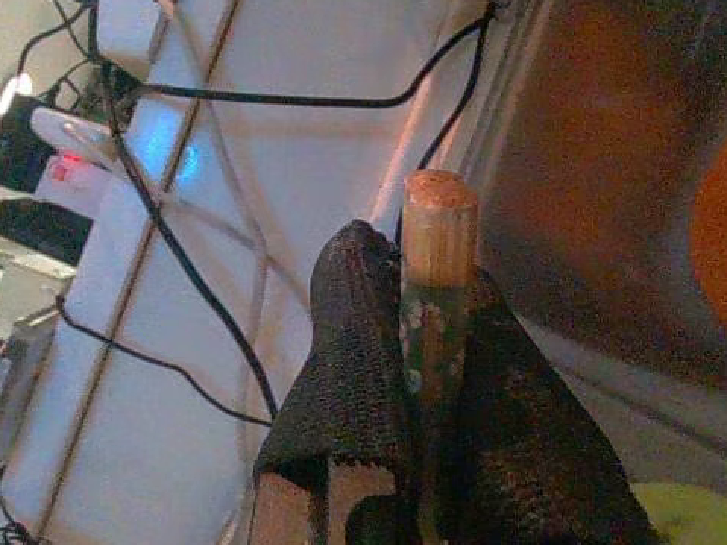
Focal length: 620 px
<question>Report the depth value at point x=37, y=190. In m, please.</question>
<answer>0.493</answer>
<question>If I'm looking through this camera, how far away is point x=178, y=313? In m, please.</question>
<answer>0.489</answer>
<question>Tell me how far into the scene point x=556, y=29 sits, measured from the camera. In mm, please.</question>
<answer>440</answer>
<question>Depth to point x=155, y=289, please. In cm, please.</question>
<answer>48.4</answer>
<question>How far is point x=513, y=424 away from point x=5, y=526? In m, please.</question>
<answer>0.519</answer>
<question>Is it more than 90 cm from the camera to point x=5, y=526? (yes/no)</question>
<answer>no</answer>
